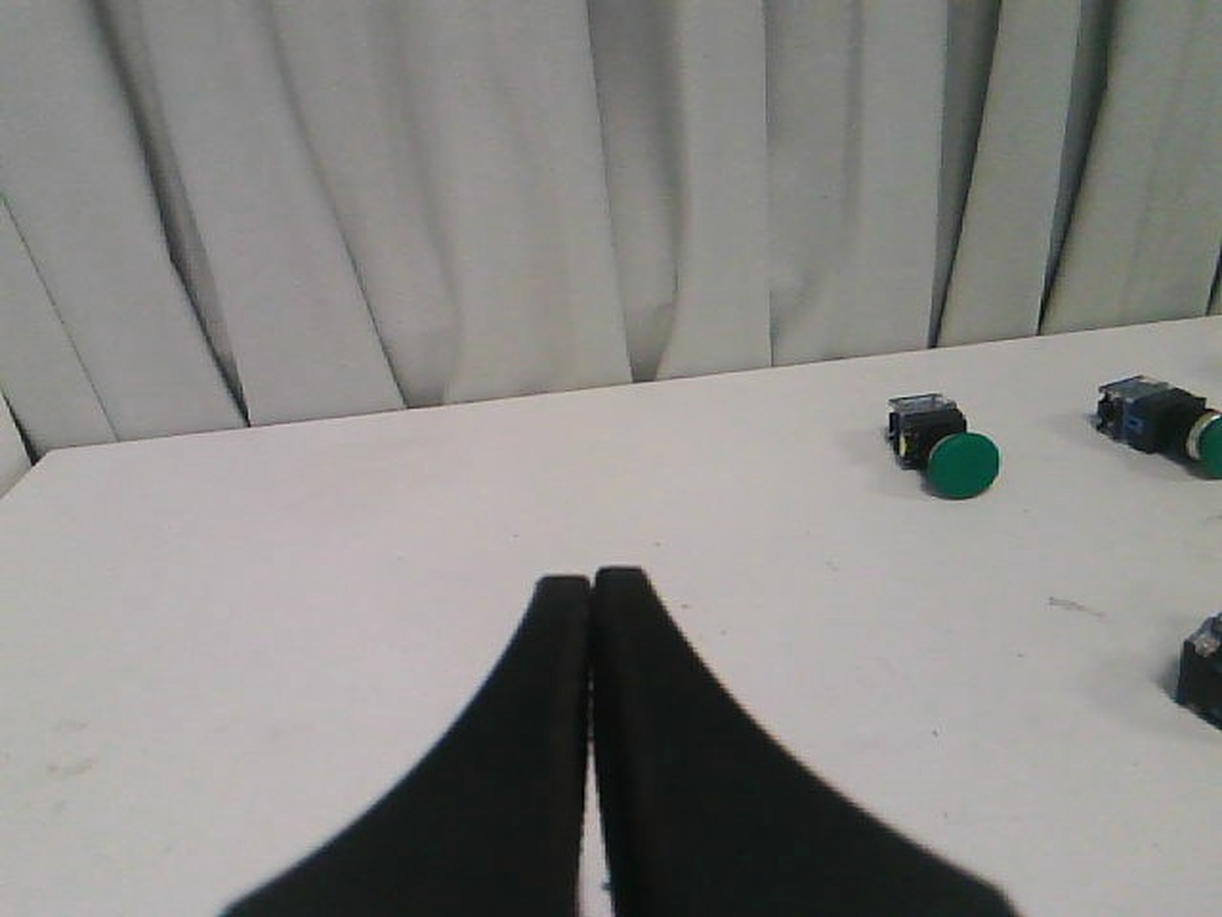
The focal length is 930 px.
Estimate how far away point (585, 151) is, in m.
0.593
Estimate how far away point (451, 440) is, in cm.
63.1
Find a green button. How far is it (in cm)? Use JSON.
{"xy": [965, 459], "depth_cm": 50.4}
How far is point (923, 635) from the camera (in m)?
0.417
